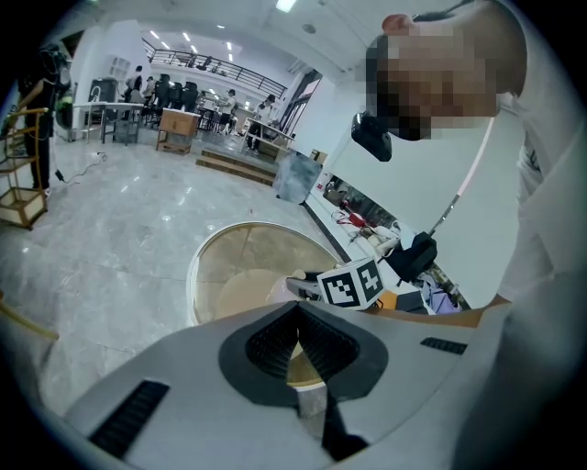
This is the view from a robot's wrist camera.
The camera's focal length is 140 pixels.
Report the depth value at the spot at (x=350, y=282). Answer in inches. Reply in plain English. The depth of the spot at (x=350, y=282) is 7.1 inches.
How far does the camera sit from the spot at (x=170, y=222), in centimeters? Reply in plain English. From the lens, the spot at (x=170, y=222) is about 83.0 centimeters away.
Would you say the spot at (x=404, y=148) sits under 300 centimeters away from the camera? yes
